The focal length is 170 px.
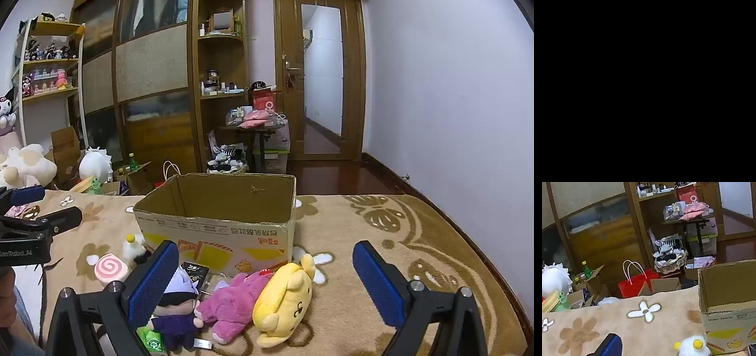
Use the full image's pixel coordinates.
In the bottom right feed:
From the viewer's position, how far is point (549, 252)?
1.60m

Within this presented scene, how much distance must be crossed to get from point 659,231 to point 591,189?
2.358 feet

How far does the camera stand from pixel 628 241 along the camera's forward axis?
1.45m

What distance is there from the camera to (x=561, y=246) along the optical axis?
61.07 inches

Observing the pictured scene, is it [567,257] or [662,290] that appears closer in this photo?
[662,290]

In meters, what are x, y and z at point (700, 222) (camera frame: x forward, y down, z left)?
(1.255, -0.361, -0.382)

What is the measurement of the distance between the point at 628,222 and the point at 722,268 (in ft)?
3.83

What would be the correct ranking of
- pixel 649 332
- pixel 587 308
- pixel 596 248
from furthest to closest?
1. pixel 596 248
2. pixel 587 308
3. pixel 649 332

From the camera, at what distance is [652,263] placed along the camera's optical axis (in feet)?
4.69

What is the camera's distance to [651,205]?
1.46 metres

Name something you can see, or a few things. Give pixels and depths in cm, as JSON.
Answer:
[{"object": "small white fluffy toy", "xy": [694, 351], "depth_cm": 23.7}, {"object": "red bag", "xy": [637, 282], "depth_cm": 94.8}]

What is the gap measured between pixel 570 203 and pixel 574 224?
208 millimetres

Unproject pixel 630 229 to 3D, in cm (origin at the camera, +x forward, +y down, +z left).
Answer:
(140.6, -32.7, 16.4)

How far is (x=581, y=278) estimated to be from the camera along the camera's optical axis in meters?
1.23

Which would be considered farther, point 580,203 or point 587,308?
point 580,203

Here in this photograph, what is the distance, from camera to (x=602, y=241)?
1.48 meters

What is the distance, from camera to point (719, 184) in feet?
5.56

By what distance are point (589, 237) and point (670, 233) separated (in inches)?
29.06
